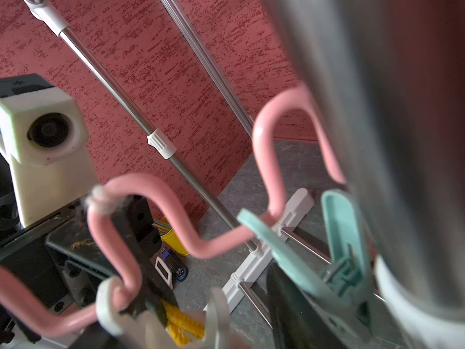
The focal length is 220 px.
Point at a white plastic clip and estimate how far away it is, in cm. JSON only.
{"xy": [160, 142], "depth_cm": 38.1}
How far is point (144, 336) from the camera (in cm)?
7.4
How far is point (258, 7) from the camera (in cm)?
54.2
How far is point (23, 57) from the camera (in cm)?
59.3
